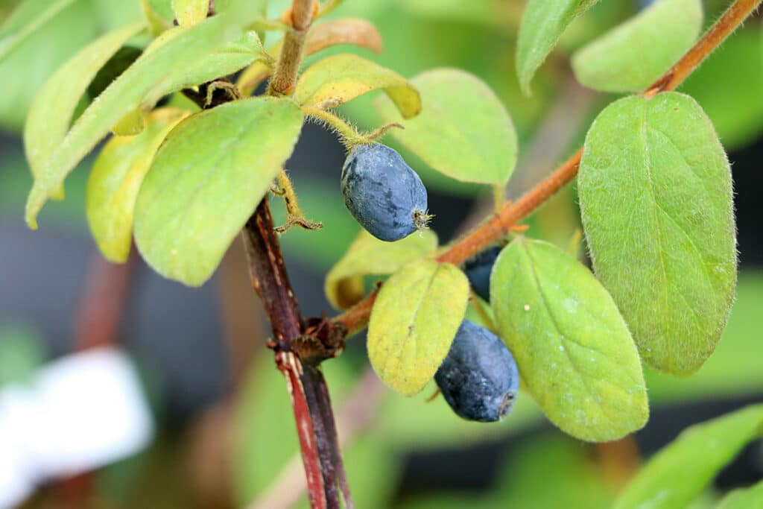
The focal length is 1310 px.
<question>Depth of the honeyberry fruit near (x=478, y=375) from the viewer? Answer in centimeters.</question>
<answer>16.7 cm.</answer>
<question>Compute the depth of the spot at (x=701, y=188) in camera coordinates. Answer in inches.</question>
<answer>I'd say 6.2 in.</answer>
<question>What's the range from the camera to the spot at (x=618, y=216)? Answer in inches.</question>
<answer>6.3 in from the camera.</answer>
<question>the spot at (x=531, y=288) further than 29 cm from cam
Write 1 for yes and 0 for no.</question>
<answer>0</answer>
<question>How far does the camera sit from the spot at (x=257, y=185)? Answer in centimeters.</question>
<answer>13.8 cm.</answer>
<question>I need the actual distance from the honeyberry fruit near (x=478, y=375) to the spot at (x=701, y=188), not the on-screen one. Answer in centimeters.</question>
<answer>Close to 3.6 cm.</answer>
